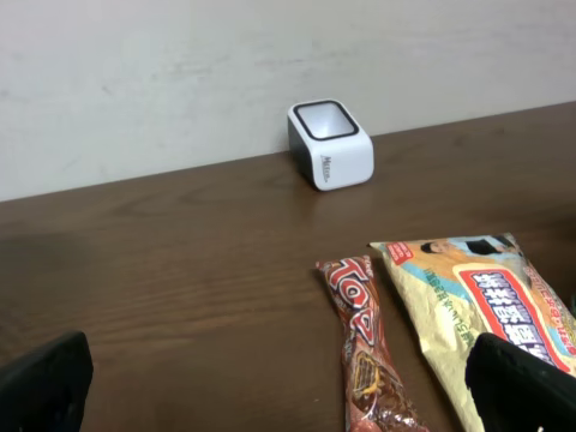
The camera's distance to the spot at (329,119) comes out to 0.542 meters.
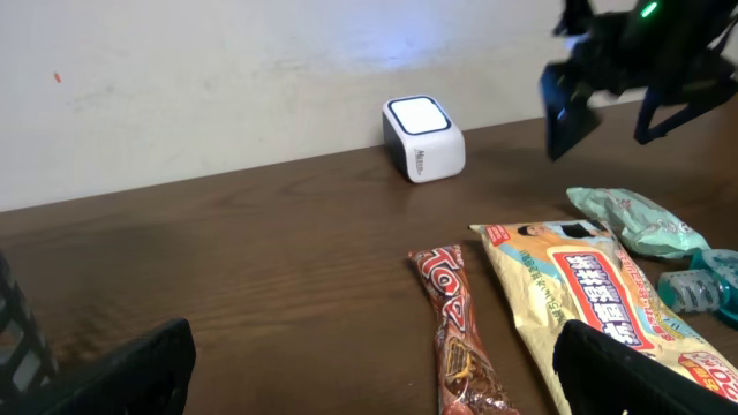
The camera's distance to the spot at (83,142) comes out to 0.524 meters.
